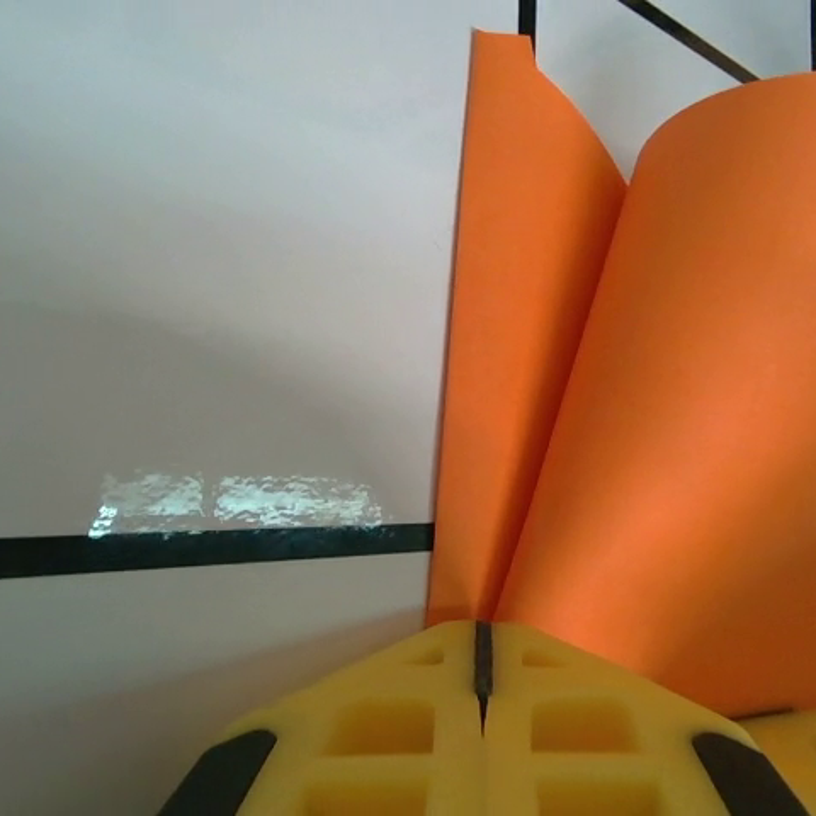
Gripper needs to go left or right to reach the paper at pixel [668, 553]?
right

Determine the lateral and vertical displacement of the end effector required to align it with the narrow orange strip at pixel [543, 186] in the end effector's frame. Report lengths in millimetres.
Move 9mm to the right and 57mm up.

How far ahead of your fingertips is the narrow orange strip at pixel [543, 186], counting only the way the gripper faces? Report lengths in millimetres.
43mm ahead.

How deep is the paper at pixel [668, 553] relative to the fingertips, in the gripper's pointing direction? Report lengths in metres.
Something like 0.011m.

